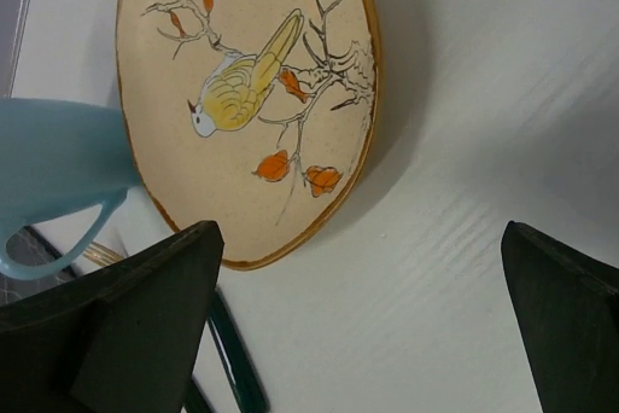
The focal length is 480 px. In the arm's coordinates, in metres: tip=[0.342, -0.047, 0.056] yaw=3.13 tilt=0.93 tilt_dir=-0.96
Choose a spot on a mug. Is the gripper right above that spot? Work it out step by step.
Mug: at (53, 157)
Going straight down, the gripper lands at: (444, 200)
Offset right in the picture: about -0.228 m
Offset up in the picture: about 0.006 m
Picture right, in the arm's axes = (cos(yaw), sin(yaw)) = (cos(3.13), sin(3.13)) = (-1.000, 0.012)
Picture up, in the arm's axes = (-sin(yaw), cos(yaw)) = (-0.012, -1.000)
Move = offset right * picture right + offset up * picture up = -0.228 * (-1.000, 0.012) + 0.006 * (-0.012, -1.000) = (0.228, -0.009) m
Target = tip + move = (0.342, -0.047) + (0.228, -0.009) = (0.570, -0.056) m
Distance to move = sqrt(0.228^2 + (-0.009)^2) = 0.228 m
Lined up (within 0.02 m)? 0.228 >= 0.02, so no
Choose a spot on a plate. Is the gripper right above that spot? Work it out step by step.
Plate: at (249, 34)
Going straight down, the gripper lands at: (444, 200)
Offset right in the picture: about -0.101 m
Offset up in the picture: about 0.072 m
Picture right, in the arm's axes = (cos(yaw), sin(yaw)) = (cos(3.13), sin(3.13)) = (-1.000, 0.012)
Picture up, in the arm's axes = (-sin(yaw), cos(yaw)) = (-0.012, -1.000)
Move = offset right * picture right + offset up * picture up = -0.101 * (-1.000, 0.012) + 0.072 * (-0.012, -1.000) = (0.100, -0.073) m
Target = tip + move = (0.342, -0.047) + (0.100, -0.073) = (0.442, -0.120) m
Distance to move = sqrt(0.100^2 + (-0.073)^2) = 0.124 m
Lined up (within 0.02 m)? 0.124 >= 0.02, so no
